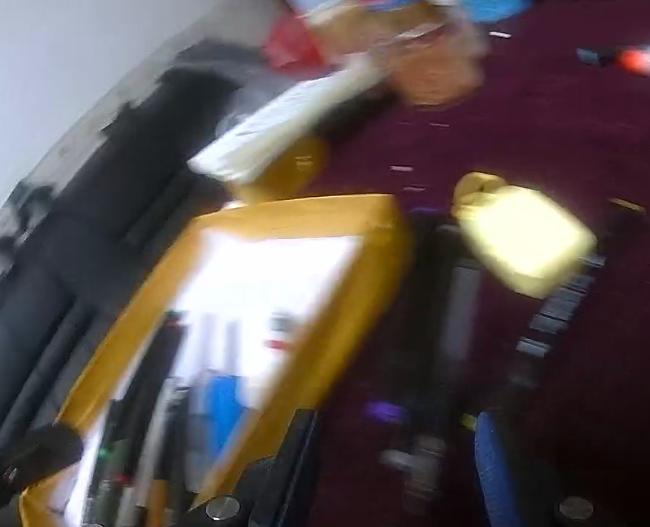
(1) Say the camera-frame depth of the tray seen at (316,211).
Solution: roughly 32.5 cm
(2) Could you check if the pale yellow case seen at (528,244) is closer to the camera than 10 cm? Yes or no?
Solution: no
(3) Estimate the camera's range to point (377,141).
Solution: roughly 42.4 cm
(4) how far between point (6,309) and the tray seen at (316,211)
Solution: roughly 110.6 cm
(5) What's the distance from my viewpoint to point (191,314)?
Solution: roughly 37.8 cm
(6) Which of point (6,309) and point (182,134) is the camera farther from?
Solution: point (182,134)
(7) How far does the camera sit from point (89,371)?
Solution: roughly 34.7 cm
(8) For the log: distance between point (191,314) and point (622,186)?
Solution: roughly 33.8 cm
